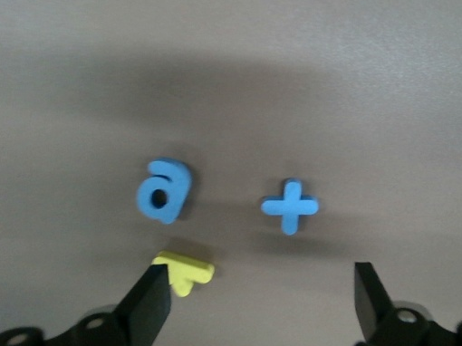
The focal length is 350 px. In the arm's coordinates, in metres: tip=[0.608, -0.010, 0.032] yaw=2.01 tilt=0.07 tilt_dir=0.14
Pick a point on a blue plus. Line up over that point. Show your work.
Blue plus: pixel (289, 206)
Going straight down, the gripper lands at: (266, 240)
Offset right in the picture ≈ 0.013 m
Offset up in the picture ≈ 0.023 m
Picture right, in the arm's axes = (cos(yaw), sin(yaw)) = (cos(2.01), sin(2.01)) = (-0.425, 0.905)
Picture up, in the arm's axes = (-sin(yaw), cos(yaw)) = (-0.905, -0.425)
Move = offset right × picture right + offset up × picture up = 0.013 × (-0.425, 0.905) + 0.023 × (-0.905, -0.425) = (-0.026, 0.002) m
Goal = tip + move = (0.608, -0.010) + (-0.026, 0.002) = (0.582, -0.008) m
Distance to move = √((-0.026)² + 0.002²) = 0.026 m
Already lined up (within 0.02 m)? 0.026 ≥ 0.02, so no
